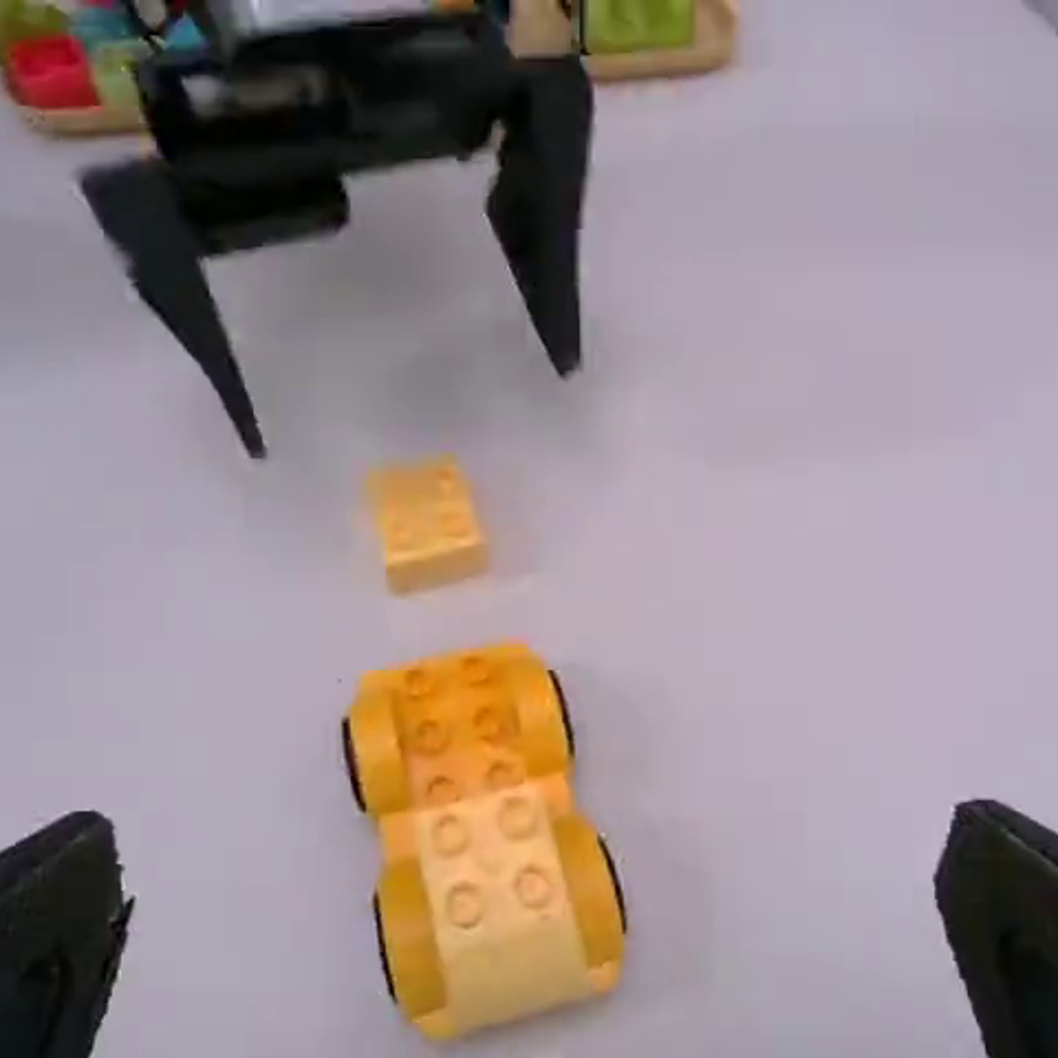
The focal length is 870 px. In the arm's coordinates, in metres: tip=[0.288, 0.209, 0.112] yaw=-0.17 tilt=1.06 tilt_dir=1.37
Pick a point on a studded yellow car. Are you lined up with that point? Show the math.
Studded yellow car: at (499, 909)
Going straight down, the gripper lands at: (516, 997)
Error right in the image ≈ -0.004 m
Error up in the image ≈ 0.017 m
Image right, in the arm's axes = (cos(yaw), sin(yaw)) = (cos(-0.17), sin(-0.17)) = (0.986, -0.169)
Image up, in the arm's axes = (-sin(yaw), cos(yaw)) = (0.169, 0.986)
Move = error right · image right + error up · image up = -0.004 · (0.986, -0.169) + 0.017 · (0.169, 0.986) = (-0.001, 0.017) m
Target = tip + move = (0.288, 0.209) + (-0.001, 0.017) = (0.287, 0.226) m
Distance to move = √((-0.001)² + 0.017²) = 0.017 m
Lined up (within 0.02 m)? 0.017 < 0.02, so yes
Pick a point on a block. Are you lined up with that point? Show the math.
Block: at (422, 501)
Going straight down, the gripper lands at: (516, 997)
Error right in the image ≈ -0.031 m
Error up in the image ≈ 0.144 m
Image right, in the arm's axes = (cos(yaw), sin(yaw)) = (cos(-0.17), sin(-0.17)) = (0.986, -0.169)
Image up, in the arm's axes = (-sin(yaw), cos(yaw)) = (0.169, 0.986)
Move = error right · image right + error up · image up = -0.031 · (0.986, -0.169) + 0.144 · (0.169, 0.986) = (-0.006, 0.147) m
Target = tip + move = (0.288, 0.209) + (-0.006, 0.147) = (0.282, 0.356) m
Distance to move = √((-0.006)² + 0.147²) = 0.147 m
Lined up (within 0.02 m)? 0.147 ≥ 0.02, so no
